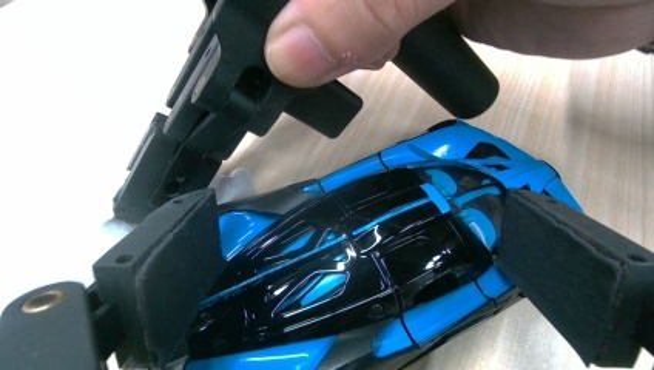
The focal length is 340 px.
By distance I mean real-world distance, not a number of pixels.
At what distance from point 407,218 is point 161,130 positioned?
80 millimetres

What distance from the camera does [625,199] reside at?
140 mm

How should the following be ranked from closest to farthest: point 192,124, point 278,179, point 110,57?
point 192,124, point 278,179, point 110,57

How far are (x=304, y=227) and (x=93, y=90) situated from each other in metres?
0.166

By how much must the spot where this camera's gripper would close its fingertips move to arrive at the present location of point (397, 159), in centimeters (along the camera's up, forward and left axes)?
(1.1, 0.1, -1.4)

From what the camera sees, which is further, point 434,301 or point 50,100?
point 50,100

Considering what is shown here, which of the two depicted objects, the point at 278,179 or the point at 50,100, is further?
the point at 50,100

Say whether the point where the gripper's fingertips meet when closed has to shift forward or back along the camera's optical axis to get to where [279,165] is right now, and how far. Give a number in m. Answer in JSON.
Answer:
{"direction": "forward", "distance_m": 0.039}

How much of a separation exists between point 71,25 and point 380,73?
20.8 cm

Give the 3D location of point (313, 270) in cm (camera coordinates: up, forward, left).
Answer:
(-2.1, 8.1, 0.3)

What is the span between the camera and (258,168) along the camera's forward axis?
0.150m

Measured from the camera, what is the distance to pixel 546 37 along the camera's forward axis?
0.317ft

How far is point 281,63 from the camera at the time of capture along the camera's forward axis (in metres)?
0.073

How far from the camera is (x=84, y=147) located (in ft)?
0.518

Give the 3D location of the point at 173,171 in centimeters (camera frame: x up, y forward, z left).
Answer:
(0.4, 10.3, 4.7)

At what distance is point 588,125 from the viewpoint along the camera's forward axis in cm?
16.7

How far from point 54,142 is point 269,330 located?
15.4 cm

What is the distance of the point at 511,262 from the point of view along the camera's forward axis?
8.3cm

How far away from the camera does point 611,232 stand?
0.208ft

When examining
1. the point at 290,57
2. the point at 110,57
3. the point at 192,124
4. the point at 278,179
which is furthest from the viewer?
the point at 110,57

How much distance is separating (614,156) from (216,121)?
0.176 m

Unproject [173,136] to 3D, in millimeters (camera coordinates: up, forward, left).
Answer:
(14, 94, 43)

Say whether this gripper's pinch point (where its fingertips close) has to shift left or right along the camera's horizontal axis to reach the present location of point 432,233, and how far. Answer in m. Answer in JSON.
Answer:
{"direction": "right", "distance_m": 0.019}

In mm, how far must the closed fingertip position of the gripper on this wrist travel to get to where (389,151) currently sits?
19

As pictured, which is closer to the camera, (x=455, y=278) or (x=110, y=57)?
(x=455, y=278)

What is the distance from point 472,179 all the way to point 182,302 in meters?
0.089

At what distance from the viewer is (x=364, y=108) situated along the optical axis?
0.570 ft
